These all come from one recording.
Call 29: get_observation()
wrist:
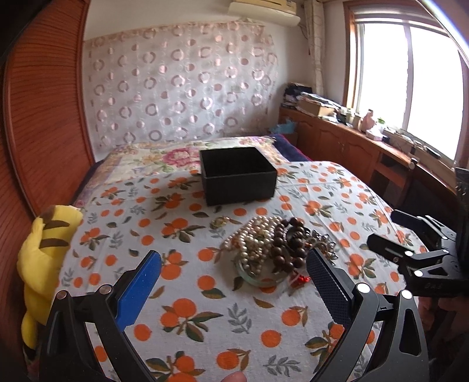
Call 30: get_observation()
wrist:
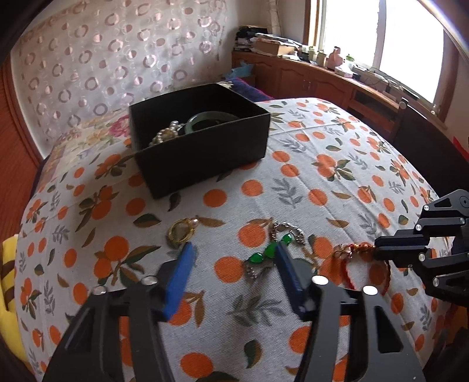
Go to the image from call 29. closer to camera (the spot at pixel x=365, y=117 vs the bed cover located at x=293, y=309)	the bed cover located at x=293, y=309
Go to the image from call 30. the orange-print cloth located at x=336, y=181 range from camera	18.0 centimeters
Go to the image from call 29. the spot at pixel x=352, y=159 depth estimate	125.7 centimeters
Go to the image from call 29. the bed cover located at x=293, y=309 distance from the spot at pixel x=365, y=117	175.9 centimeters
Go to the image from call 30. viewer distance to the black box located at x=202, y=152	14.8 centimeters
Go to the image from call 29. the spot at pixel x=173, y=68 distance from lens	152.0 centimeters
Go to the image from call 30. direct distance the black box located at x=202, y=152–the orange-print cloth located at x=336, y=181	14.9 centimeters
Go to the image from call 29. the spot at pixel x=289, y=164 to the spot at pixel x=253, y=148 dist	12.6 centimeters
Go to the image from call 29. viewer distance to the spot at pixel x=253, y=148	39.7 centimeters
